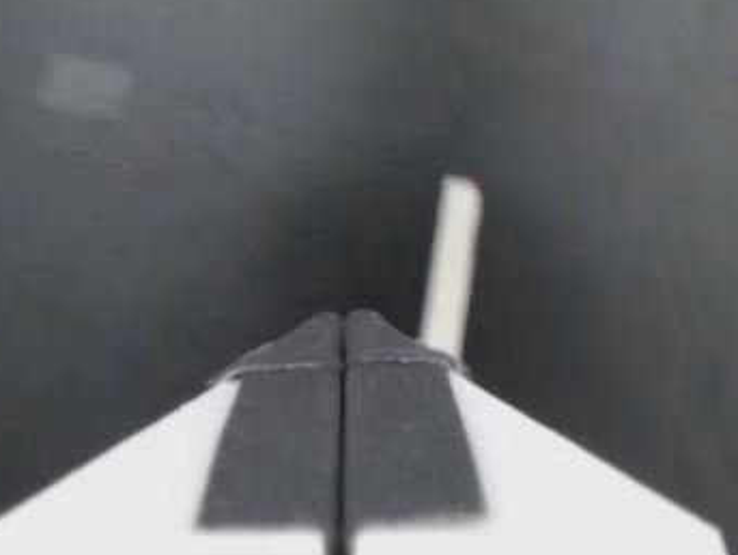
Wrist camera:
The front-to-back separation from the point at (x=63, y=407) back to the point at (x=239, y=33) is 7.0 centimeters.
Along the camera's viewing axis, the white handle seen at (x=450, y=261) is 36.4 centimeters out.
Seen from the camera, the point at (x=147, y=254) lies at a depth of 35.4 centimeters.
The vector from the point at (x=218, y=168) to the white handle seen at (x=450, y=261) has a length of 6.8 centimeters.
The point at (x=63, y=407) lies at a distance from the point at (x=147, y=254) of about 4.8 centimeters.
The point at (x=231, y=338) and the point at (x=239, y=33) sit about 10.3 centimeters from each other.
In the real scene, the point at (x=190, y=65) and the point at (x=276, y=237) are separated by 6.3 centimeters, point to point.
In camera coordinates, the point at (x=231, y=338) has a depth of 34.4 centimeters.
